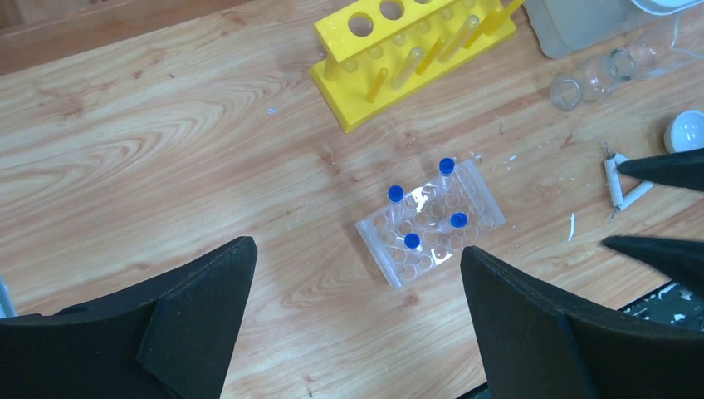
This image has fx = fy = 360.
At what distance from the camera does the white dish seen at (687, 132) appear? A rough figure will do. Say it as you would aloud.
forty-two centimetres
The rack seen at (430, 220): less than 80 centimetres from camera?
yes
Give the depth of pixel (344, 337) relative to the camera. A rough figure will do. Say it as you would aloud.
thirty-seven centimetres
